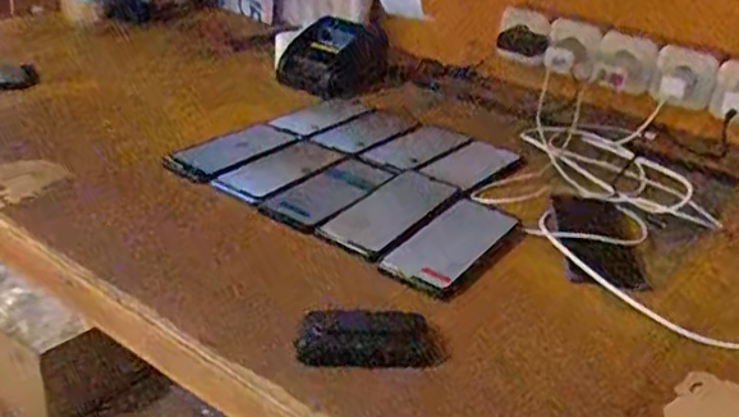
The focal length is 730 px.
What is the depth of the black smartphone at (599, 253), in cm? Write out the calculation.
Edge pixels: (550, 196), (649, 288)
Physical size across the view ≈ 14.3 cm
Size in pixels = sqrt((649 - 550)^2 + (288 - 196)^2) = 135 px
Distance = focal length * physical size / size in pixels = 730 * 14.3 / 135 = 77.3 cm
